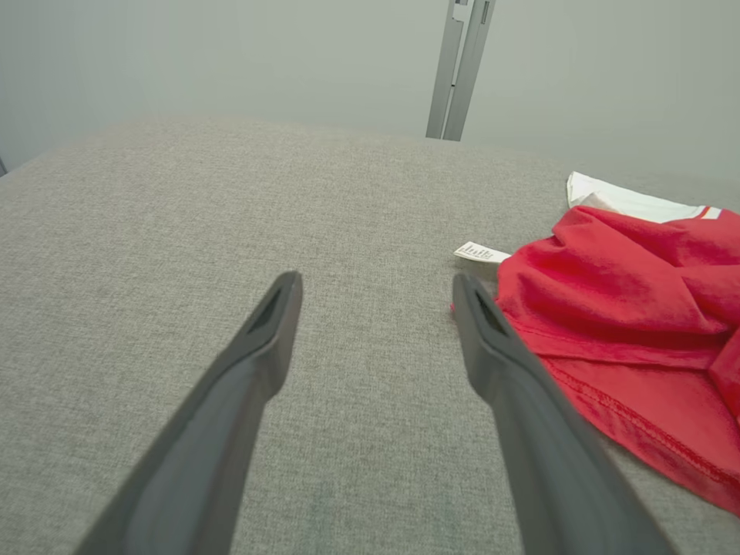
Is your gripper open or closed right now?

It is open.

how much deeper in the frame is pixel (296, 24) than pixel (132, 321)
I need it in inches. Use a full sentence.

The additional distance from the camera to pixel (296, 24), beyond pixel (132, 321), is 17.8 inches.

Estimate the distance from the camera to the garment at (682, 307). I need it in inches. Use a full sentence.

From where the picture was taken, the garment at (682, 307) is about 7.7 inches away.

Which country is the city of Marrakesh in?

Morocco.

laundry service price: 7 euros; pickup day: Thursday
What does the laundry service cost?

The laundry service costs 7 euros.

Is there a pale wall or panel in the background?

Yes, there is.

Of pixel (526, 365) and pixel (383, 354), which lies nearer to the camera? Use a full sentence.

Of the two, pixel (526, 365) and pixel (383, 354), the one nearest the camera is pixel (526, 365).

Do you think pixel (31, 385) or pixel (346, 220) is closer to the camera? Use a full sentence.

Of pixel (31, 385) and pixel (346, 220), the shallower in depth is pixel (31, 385).

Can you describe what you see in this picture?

A crumpled red piece of fabric with a white tag and a white cloth behind it lie on the right of a grey textured surface, with my two gripper fingers in the foreground and a pale wall behind.

